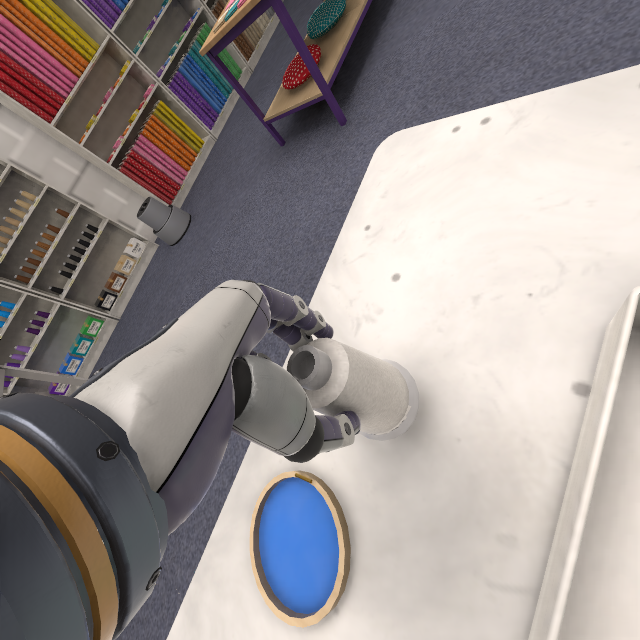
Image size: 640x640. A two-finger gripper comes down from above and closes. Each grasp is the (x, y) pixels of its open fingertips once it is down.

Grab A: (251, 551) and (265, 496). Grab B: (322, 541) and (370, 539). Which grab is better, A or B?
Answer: B

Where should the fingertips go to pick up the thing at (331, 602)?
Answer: [[309, 595], [318, 638]]

